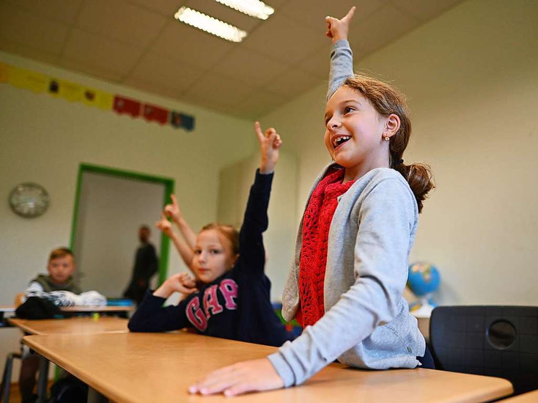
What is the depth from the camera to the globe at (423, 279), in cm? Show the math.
Edge pixels: (422, 261), (422, 297)
Actual size across the line of sight ≈ 23.4 cm
Apparent size = 297 - 261 = 36 px
Focal length ≈ 410 px
Distance = focal length × actual size / apparent size = 410 × 23.4 / 36 = 266.5 cm
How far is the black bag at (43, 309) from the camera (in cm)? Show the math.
Edge pixels: (14, 312), (65, 313)
Actual size across the line of sight ≈ 25.5 cm
Apparent size = √((65 - 14)² + (313 - 312)²) = 51 px
Distance = focal length × actual size / apparent size = 410 × 25.5 / 51 = 205.0 cm
